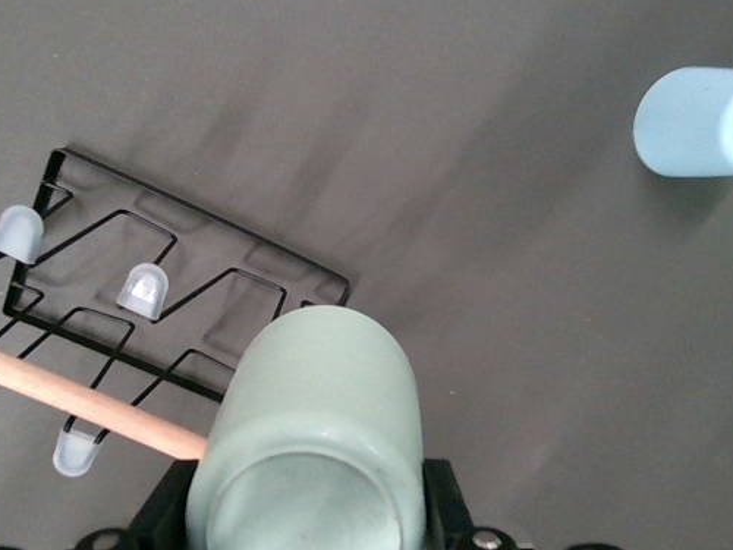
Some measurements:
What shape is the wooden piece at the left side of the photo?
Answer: A long, straight rod
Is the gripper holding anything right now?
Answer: Yes, it is holding a pale green cup between its black fingers.
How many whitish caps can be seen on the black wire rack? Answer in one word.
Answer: Three
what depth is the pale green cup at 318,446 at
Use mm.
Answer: 122
